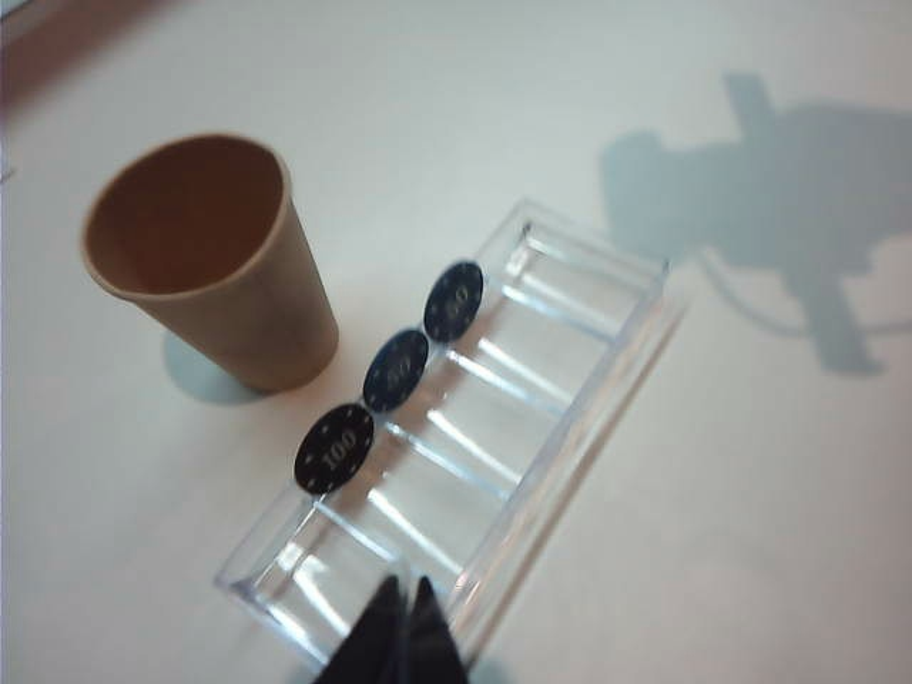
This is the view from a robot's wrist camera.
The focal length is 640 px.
[INFO] the blue chip seen at (453,299) offset from the jaw tips along pointing direction (centimetres): 18
[INFO] L/R offset from the gripper to the tan paper cup (centimetres; use signs: + is right): -10
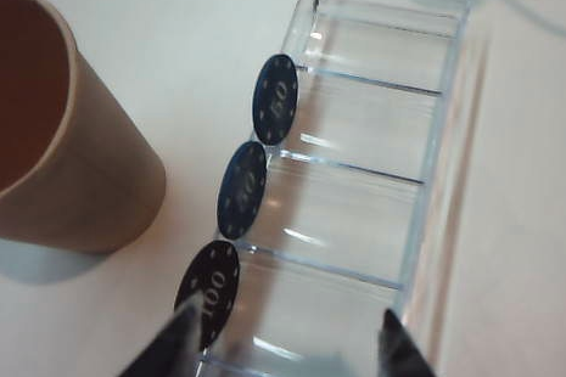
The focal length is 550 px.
[INFO] the blue chip seen at (274,105) offset from the jaw tips along pointing direction (centimetres): 13
[INFO] L/R offset from the gripper to the tan paper cup (centimetres; count right as positive): -7
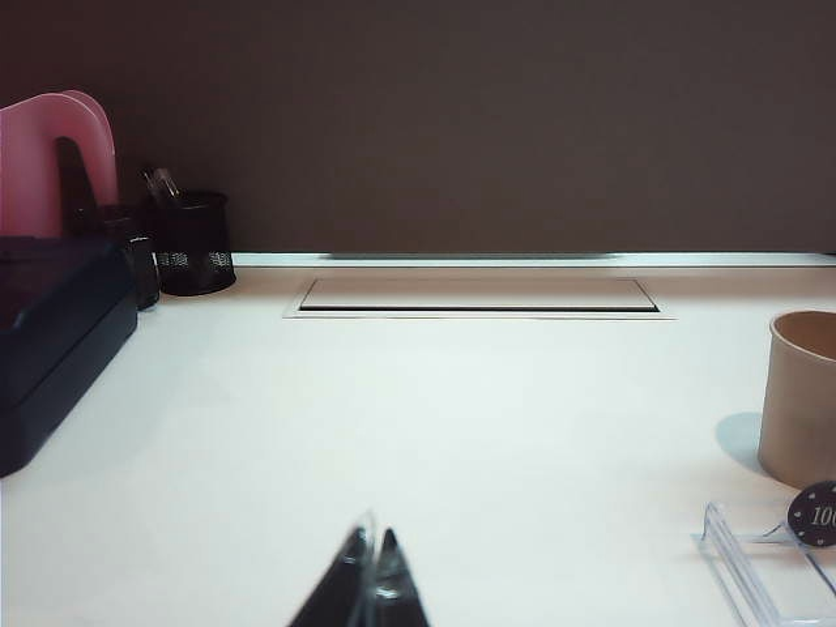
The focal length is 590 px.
[INFO] the tan paper cup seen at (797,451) offset from the jaw tips along pointing direction (centimetres): 20
[INFO] L/R offset from the gripper to the tan paper cup (centimetres; positive means right): +22
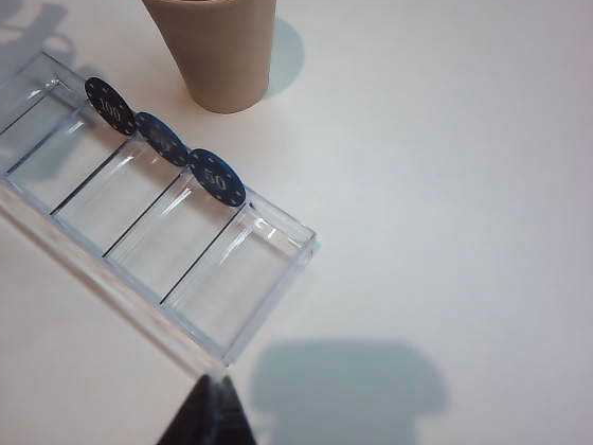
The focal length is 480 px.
[INFO] the blue chip seen at (215,175) offset from the jaw tips along pointing direction (centimetres): 15
[INFO] L/R offset from the gripper to the blue chip seen at (215,175) (centimetres; count right as positive): -2
